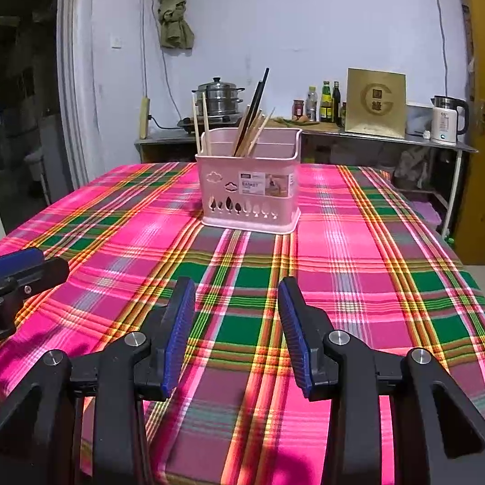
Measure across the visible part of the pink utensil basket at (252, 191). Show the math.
Real size ~ 14.1 cm
Edge pixels: (199, 179), (297, 181)
Apparent size = sqrt((297 - 199)**2 + (181 - 179)**2) = 98 px
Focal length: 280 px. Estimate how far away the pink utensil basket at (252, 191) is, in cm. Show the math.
Depth = focal length * real size / apparent size = 280 * 14.1 / 98 = 40.3 cm
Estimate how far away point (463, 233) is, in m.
1.181
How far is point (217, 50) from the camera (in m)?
1.590
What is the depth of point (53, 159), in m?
1.676
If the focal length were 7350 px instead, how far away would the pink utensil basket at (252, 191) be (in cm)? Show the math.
Depth = focal length * real size / apparent size = 7350 * 14.1 / 98 = 1057.5 cm
